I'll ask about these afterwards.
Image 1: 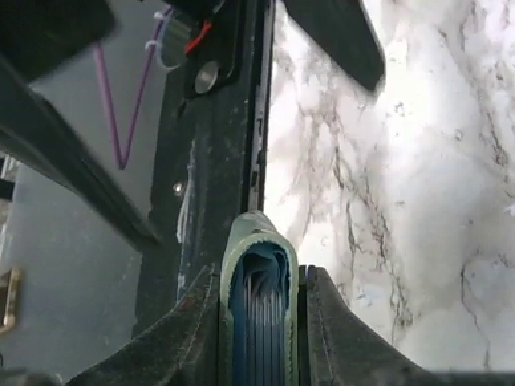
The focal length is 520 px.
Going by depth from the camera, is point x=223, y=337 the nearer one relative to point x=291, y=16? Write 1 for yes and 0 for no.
1
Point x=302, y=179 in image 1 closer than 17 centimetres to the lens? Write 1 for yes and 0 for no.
0
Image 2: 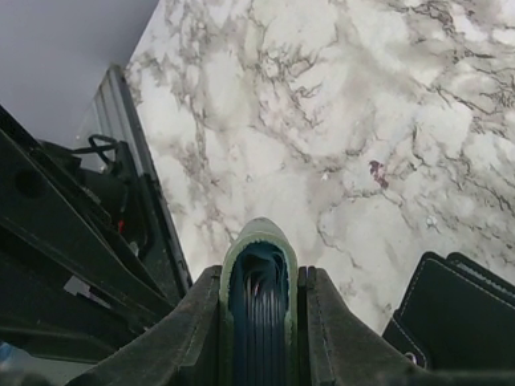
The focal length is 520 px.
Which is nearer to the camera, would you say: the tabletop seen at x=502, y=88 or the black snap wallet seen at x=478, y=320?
the black snap wallet
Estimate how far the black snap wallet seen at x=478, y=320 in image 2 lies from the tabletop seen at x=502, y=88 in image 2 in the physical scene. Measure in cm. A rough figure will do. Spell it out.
thirteen centimetres
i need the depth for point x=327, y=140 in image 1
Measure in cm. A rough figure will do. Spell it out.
thirty-five centimetres
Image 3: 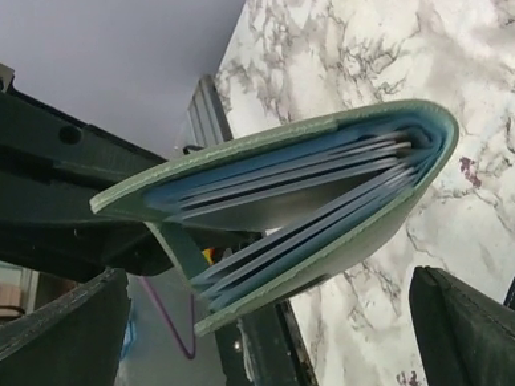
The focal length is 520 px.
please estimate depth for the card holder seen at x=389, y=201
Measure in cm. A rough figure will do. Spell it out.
thirteen centimetres
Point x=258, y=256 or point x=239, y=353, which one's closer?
point x=258, y=256
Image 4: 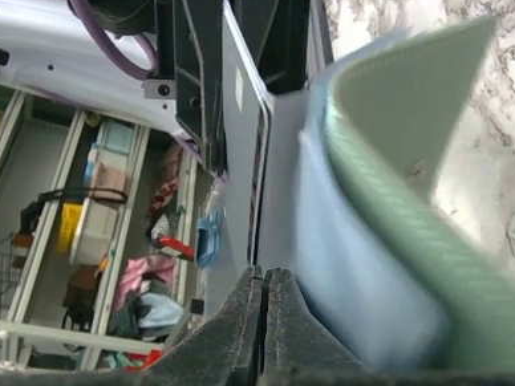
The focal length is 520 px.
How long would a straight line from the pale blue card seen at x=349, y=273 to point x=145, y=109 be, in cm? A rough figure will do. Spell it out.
forty-five centimetres
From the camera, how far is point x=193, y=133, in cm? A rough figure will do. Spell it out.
twenty-three centimetres
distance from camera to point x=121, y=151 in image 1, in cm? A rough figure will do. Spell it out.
fifty-six centimetres
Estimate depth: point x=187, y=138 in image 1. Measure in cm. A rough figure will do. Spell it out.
forty-seven centimetres
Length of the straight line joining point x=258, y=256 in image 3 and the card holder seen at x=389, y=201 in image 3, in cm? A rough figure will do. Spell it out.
four centimetres
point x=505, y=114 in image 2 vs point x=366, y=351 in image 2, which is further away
point x=505, y=114 in image 2
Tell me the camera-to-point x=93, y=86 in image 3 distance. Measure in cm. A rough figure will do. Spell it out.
eighty-three centimetres
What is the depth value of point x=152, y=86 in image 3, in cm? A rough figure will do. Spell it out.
eighty-five centimetres
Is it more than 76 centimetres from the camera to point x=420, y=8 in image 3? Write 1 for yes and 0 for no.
0
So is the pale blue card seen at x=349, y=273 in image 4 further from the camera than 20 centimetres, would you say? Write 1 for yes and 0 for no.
0
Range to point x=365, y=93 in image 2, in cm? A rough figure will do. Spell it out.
thirty-six centimetres
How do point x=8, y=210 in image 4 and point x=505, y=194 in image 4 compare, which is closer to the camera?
point x=505, y=194 in image 4
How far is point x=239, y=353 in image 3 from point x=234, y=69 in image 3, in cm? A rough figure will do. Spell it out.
thirty-nine centimetres
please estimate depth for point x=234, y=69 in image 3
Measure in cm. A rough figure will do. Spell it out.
seventy-three centimetres
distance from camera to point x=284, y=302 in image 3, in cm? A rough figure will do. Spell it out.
forty-nine centimetres
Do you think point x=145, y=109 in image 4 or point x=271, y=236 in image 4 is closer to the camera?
point x=271, y=236 in image 4
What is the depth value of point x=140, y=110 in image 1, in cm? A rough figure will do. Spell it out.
fifty-six centimetres
